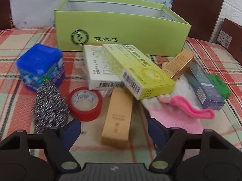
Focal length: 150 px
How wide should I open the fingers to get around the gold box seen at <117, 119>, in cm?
I'd estimate 3.0 cm.
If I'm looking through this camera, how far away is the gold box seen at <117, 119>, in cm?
That's 17.8 cm.
